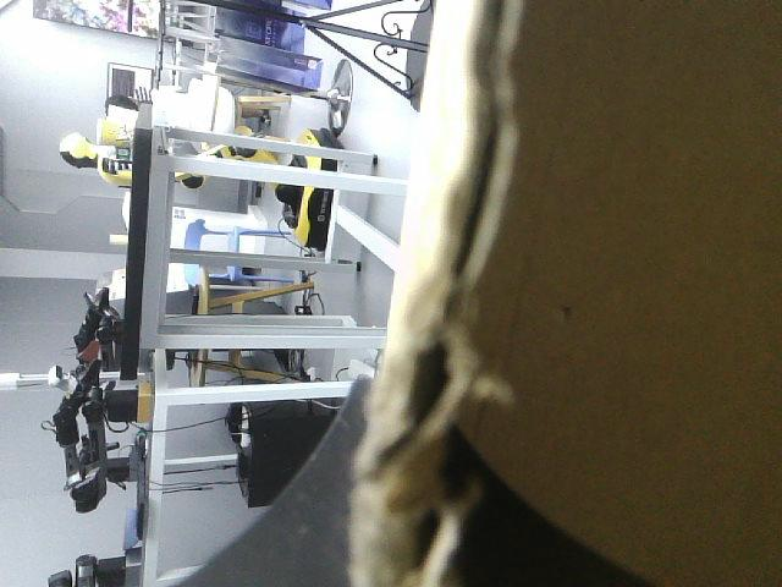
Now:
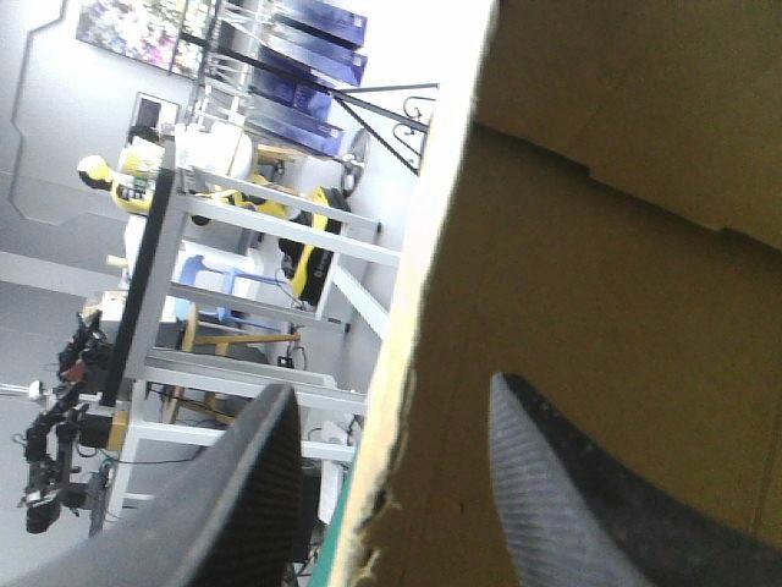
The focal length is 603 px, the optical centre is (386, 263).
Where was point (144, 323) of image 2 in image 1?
[150, 292]
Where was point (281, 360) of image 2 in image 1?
[298, 309]
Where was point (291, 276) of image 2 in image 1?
[295, 226]
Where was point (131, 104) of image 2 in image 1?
[103, 77]
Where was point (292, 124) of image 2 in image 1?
[267, 62]
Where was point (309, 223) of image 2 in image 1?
[304, 165]
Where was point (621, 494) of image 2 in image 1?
on the gripper
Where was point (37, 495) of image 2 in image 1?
[77, 477]
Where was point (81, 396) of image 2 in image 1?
[102, 375]
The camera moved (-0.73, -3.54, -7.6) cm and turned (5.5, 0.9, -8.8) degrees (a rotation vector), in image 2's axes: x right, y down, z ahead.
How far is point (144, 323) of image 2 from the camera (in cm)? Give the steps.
Same point in image 1: (150, 292)
Lens distortion: small
With the camera's turn undone = (150, 292) rotated by (-5.5, -0.9, 8.8) degrees = (131, 313)
Disparity in x = 131 - 144 = -13 px
Pixels from centre = 131 - 386 = -255 px
Depth = (focal length × move right - pixels from centre × move ahead) / disparity = (603 × (-0.73) - (-255) × (-7.6)) / (-13) = (-440.19 - 1938) / (-13) = -2378.19 / (-13) = 182.9 cm
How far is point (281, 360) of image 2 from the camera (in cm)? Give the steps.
Same point in image 1: (298, 309)
Lens distortion: small
With the camera's turn undone = (298, 309) rotated by (-5.5, -0.9, 8.8) degrees = (277, 353)
Disparity in y = 353 - 360 = -7 px, too small to triangulate
Depth by eye ≈ 358.1 cm
